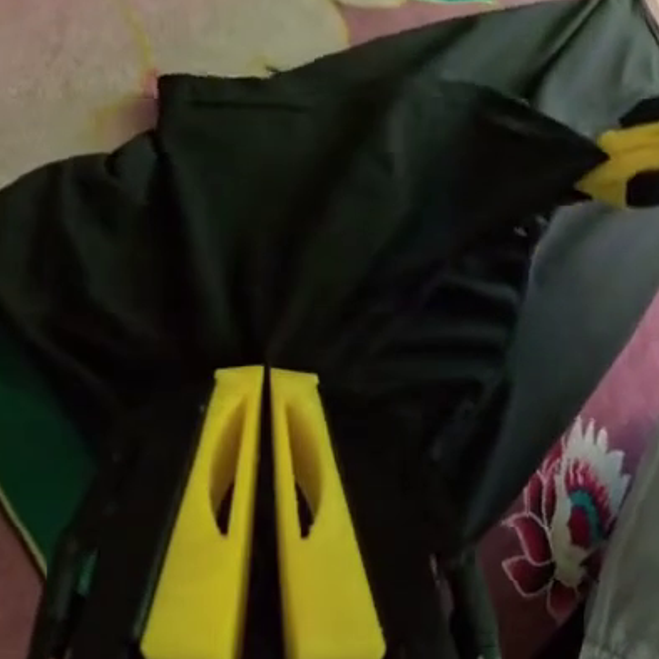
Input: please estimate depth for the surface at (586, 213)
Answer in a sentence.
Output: The z-distance from the camera to the surface at (586, 213) is 31.7 cm.
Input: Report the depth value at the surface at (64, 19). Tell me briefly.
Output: The depth of the surface at (64, 19) is 19.7 cm.
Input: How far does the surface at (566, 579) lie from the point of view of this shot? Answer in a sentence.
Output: The z-distance from the camera to the surface at (566, 579) is 29.4 cm.
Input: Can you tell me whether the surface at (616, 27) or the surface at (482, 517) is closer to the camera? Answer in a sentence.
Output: Out of the surface at (616, 27) and the surface at (482, 517), closest to the camera is the surface at (482, 517).
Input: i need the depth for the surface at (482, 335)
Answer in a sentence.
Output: Looking through the camera, the surface at (482, 335) is about 25.8 cm away.
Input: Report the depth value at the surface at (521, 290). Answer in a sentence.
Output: Relative to the camera, the surface at (521, 290) sits at a depth of 27.3 cm.
